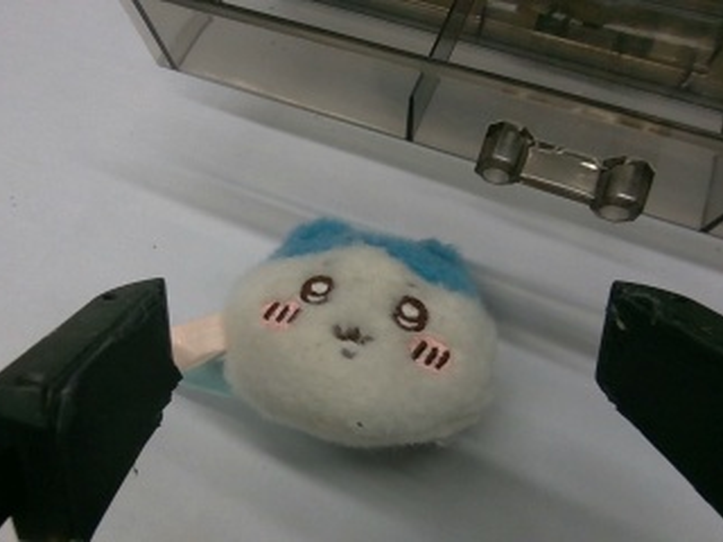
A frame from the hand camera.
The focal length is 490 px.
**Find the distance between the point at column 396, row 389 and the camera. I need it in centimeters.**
Roughly 10.1 centimeters

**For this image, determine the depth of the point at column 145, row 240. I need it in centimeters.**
Roughly 15.5 centimeters

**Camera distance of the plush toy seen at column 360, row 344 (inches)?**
Roughly 4.0 inches

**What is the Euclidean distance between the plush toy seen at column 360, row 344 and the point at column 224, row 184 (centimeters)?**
Roughly 8.7 centimeters

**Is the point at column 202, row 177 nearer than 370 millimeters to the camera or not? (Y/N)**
Y

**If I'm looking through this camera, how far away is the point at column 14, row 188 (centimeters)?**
Roughly 16.4 centimeters

